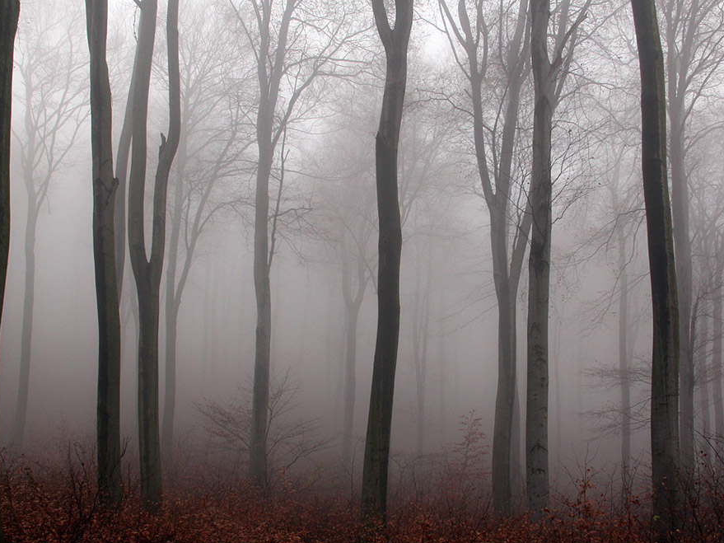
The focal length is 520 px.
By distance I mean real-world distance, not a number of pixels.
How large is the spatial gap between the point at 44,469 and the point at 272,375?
16494 millimetres

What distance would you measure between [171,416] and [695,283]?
17.4 metres

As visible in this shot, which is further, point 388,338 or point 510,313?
point 510,313

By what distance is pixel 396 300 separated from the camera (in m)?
6.66

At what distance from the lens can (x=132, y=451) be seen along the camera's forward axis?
1236cm

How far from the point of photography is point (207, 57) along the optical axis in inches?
605

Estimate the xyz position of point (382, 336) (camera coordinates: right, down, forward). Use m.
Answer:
(0.26, 0.83, 6.59)

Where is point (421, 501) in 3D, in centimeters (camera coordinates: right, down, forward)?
(93, 360, 808)

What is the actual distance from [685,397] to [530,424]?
5.86m

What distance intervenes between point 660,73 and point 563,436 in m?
21.7

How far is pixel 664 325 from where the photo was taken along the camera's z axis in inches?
234

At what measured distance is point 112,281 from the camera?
641 cm

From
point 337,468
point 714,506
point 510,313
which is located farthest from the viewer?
point 337,468

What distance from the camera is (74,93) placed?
646 inches

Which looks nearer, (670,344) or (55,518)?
(55,518)

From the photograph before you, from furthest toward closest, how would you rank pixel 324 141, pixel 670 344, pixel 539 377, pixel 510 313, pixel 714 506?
pixel 324 141
pixel 510 313
pixel 539 377
pixel 670 344
pixel 714 506

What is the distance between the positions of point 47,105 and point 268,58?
30.7ft

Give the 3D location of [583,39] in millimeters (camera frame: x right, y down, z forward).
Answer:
(3840, -4008, 9306)

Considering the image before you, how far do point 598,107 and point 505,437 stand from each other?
799cm

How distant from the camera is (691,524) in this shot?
559 cm

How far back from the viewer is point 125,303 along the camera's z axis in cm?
2176

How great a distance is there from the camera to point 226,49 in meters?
15.1

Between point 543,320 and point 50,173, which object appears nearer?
point 543,320
